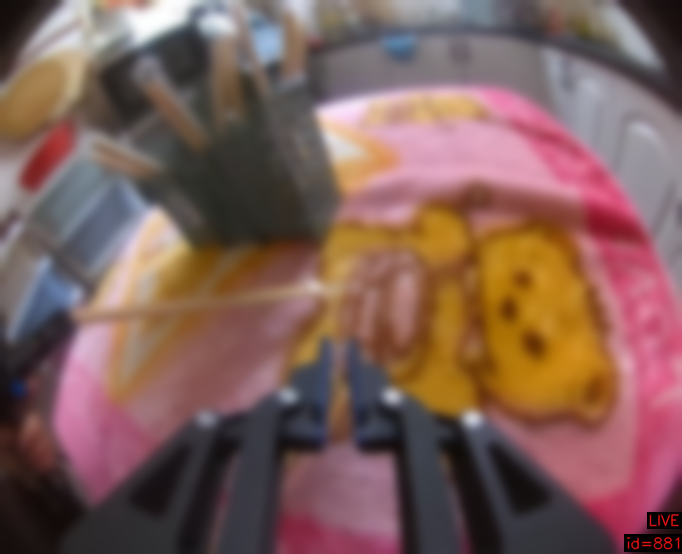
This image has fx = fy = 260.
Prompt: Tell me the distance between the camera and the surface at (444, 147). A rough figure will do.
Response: 25 centimetres.

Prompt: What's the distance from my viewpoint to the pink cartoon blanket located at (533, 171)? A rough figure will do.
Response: 19 centimetres.

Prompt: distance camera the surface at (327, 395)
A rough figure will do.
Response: 8 centimetres.

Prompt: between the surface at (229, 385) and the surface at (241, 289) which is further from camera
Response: The surface at (241, 289).

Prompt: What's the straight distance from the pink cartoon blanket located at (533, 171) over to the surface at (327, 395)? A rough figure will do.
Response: 26 centimetres.

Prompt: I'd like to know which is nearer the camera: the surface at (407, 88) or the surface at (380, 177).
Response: The surface at (380, 177).

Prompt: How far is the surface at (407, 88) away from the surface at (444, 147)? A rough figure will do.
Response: 126 centimetres.

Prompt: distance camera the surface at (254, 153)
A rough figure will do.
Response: 15 centimetres.

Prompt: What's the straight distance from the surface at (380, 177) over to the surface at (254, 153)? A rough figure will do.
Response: 13 centimetres.

